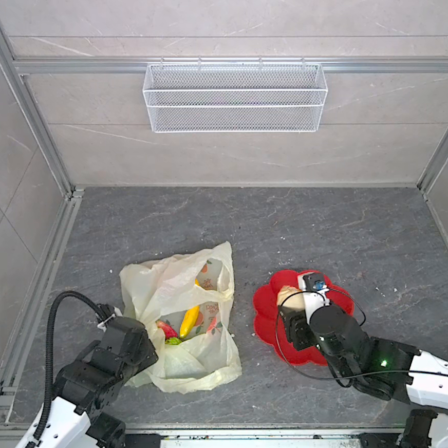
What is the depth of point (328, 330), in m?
0.58
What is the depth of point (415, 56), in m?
0.93
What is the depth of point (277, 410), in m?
0.81
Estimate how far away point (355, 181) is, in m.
1.25
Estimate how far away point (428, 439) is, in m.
0.63
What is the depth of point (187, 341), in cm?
83.0
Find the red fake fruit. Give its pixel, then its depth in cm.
(169, 332), 89.1 cm
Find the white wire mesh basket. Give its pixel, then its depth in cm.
(175, 103), 95.2 cm
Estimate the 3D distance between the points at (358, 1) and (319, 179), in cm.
54.2
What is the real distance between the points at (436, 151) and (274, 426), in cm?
91.9
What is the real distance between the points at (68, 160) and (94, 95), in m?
0.26
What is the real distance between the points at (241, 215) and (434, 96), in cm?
62.7
